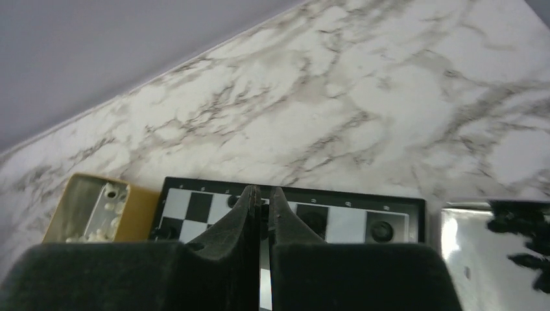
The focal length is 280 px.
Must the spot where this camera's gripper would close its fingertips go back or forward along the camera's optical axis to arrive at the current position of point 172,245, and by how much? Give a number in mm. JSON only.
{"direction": "back", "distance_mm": 115}

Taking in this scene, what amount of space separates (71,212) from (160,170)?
125 mm

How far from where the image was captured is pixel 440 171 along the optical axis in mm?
244

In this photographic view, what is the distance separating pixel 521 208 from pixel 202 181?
0.29 m

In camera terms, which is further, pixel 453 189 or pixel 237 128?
pixel 237 128

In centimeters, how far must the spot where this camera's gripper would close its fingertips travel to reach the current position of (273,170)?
15.8

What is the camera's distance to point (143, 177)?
1.236 ft

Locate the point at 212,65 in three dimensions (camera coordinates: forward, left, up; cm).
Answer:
(40.0, 9.1, 13.1)

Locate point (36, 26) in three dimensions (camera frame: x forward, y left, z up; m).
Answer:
(0.346, 0.298, 0.162)

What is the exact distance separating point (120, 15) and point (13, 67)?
18.0cm

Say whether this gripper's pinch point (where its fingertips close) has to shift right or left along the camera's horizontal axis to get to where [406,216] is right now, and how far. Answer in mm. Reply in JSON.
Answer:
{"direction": "right", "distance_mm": 111}

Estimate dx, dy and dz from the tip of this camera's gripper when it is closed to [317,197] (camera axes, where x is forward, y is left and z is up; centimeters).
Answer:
(11.2, -4.3, -1.9)

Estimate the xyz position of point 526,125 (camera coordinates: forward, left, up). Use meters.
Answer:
(0.231, -0.208, 0.026)

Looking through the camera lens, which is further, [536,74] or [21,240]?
[21,240]

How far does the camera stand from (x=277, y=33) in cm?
37.3

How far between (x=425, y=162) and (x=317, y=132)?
4.25 inches

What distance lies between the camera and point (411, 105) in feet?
0.90

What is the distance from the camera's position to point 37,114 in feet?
1.56

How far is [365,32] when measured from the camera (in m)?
0.32

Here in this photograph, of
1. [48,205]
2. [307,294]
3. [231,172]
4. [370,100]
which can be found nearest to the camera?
[307,294]

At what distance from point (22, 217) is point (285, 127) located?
1.508 ft

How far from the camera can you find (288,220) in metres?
0.10

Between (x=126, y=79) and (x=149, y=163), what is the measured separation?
0.16 meters

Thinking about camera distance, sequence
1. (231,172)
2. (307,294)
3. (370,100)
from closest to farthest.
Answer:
(307,294), (370,100), (231,172)

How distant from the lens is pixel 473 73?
261mm

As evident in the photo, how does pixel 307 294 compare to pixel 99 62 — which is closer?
pixel 307 294

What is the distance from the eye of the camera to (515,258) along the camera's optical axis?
0.20 meters
